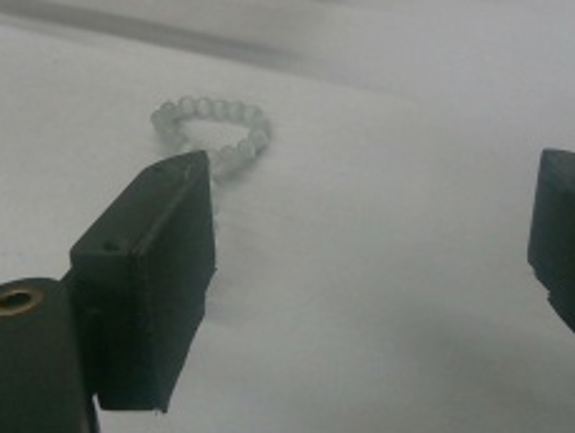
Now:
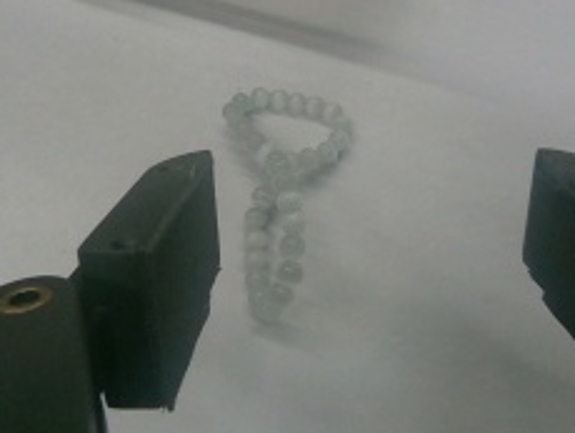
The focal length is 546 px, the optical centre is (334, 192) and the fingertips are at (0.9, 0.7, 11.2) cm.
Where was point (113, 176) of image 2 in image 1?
[52, 184]
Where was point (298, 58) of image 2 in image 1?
[222, 69]
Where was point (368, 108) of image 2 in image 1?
[287, 110]
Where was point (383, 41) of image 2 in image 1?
[301, 49]
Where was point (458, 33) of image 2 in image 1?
[370, 40]
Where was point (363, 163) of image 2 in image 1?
[283, 159]
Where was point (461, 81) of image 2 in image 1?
[372, 81]
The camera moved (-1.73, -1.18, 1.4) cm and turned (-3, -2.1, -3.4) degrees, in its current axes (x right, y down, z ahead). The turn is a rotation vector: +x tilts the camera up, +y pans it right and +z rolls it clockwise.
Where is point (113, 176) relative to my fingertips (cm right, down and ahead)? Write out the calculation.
Same point in image 1: (52, 184)
Lens distortion: small
Corrected for the turn = (52, 184) rotated by (3, 2.1, 3.4) degrees = (78, 140)
Parallax in y = 140 − 176 = -36 px
Pixels from centre = 140 − 192 = -52 px
Depth = (focal length × move down − pixels from centre × move ahead) ÷ parallax = (546 × (-1.18) − (-52) × 1.4) ÷ (-36) = (-644.28 − (-72.8)) ÷ (-36) = -571.48 ÷ (-36) = 15.9 cm
Right of the camera = (x − centre x) × depth ÷ focal length = (113 − 334) × 15.9 ÷ 546 = -6.4 cm
Down from the camera = (y − centre y) × depth ÷ focal length = (176 − 192) × 15.9 ÷ 546 = -0.5 cm
Offset = (right, down, depth) − fingertips = (-6.4, -0.5, 15.9) − (0.9, 0.7, 11.2) = (-7.3, -1.2, 4.7) cm
Between the fingers? no
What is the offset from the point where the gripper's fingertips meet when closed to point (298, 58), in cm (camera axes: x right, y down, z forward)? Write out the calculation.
Same point in image 1: (222, 69)
Lens distortion: small
Corrected for the turn = (222, 69) rotated by (3, 2.1, 3.4) degrees = (250, 34)
Parallax in x = 250 − 298 = -48 px
Pixels from centre = 250 − 334 = -84 px
Depth = (focal length × move right − pixels from centre × move ahead) ÷ parallax = (546 × (-1.73) − (-84) × 1.4) ÷ (-48) = (-944.58 − (-117.6)) ÷ (-48) = -826.98 ÷ (-48) = 17.2 cm
Right of the camera = (x − centre x) × depth ÷ focal length = (298 − 334) × 17.2 ÷ 546 = -1.1 cm
Down from the camera = (y − centre y) × depth ÷ focal length = (58 − 192) × 17.2 ÷ 546 = -4.2 cm
Offset = (right, down, depth) − fingertips = (-1.1, -4.2, 17.2) − (0.9, 0.7, 11.2) = (-2.0, -4.9, 6.0) cm
Between the fingers? no
